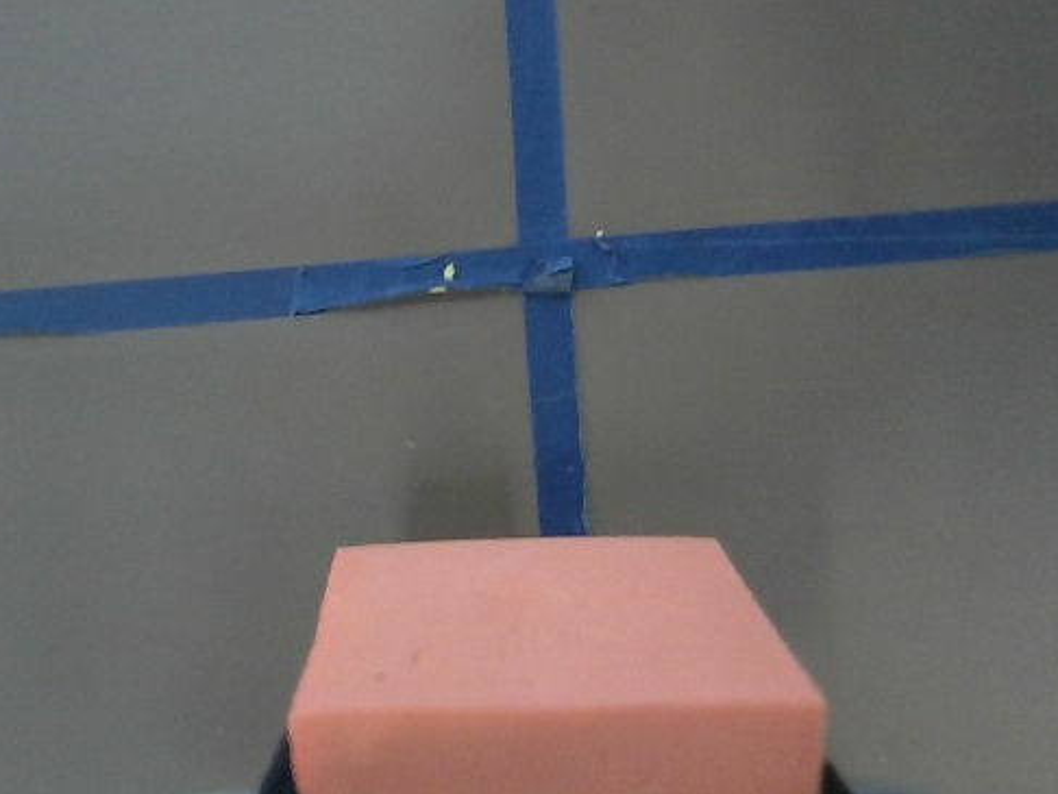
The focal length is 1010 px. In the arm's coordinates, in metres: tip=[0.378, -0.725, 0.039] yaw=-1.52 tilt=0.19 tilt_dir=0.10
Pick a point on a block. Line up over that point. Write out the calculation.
Block: at (523, 710)
Where the gripper would land: (532, 727)
Error right in the image ≈ -0.003 m
Error up in the image ≈ 0.014 m
Image right, in the arm's axes = (cos(yaw), sin(yaw)) = (cos(-1.52), sin(-1.52)) = (0.051, -0.999)
Image up, in the arm's axes = (-sin(yaw), cos(yaw)) = (0.999, 0.051)
Move = error right · image right + error up · image up = -0.003 · (0.051, -0.999) + 0.014 · (0.999, 0.051) = (0.014, 0.004) m
Goal = tip + move = (0.378, -0.725) + (0.014, 0.004) = (0.392, -0.721) m
Distance to move = √(0.014² + 0.004²) = 0.015 m
Lined up already (within 0.02 m)? 0.015 < 0.02, so yes
